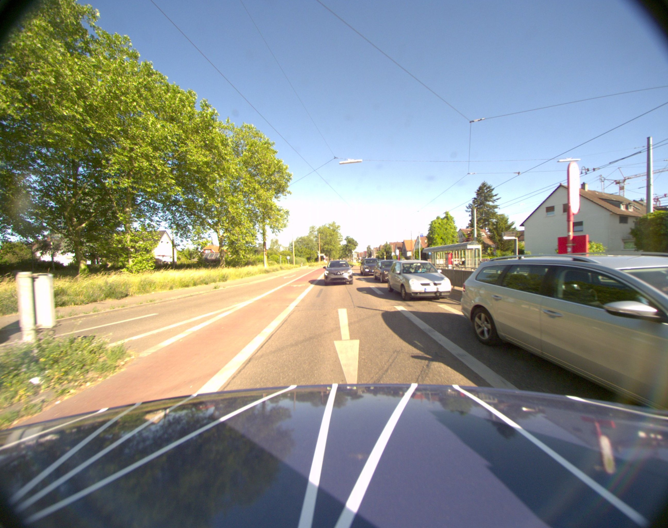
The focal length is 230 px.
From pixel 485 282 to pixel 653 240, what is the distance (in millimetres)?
25503

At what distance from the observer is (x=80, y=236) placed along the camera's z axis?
854 inches

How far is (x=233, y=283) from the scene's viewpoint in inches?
719

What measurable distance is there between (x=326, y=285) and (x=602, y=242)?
38.7 metres

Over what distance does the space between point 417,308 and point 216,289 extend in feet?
39.3

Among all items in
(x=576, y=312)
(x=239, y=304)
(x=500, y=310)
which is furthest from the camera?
(x=239, y=304)

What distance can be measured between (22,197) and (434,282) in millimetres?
33171

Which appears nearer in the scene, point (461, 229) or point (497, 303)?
point (497, 303)

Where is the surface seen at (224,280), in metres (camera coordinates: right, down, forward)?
(-8.81, 1.07, 18.59)

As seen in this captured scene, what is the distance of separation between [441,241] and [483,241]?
22.3m

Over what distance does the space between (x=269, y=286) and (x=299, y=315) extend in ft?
32.4

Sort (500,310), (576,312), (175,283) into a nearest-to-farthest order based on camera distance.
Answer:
(576,312)
(500,310)
(175,283)

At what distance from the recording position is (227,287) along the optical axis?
1610 cm

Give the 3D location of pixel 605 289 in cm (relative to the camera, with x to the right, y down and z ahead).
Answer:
(274, 23, 238)

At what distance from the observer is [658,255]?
58.5ft

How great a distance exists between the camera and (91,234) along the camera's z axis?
21986 mm

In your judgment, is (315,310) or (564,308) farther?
(315,310)

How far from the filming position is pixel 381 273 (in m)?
14.6

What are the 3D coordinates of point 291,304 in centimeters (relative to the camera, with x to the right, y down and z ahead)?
(-177, 150, 941)

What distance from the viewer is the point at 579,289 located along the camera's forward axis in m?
2.52

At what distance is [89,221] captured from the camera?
73.2 feet

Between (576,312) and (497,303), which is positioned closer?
(576,312)

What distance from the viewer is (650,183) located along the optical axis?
60.0 ft
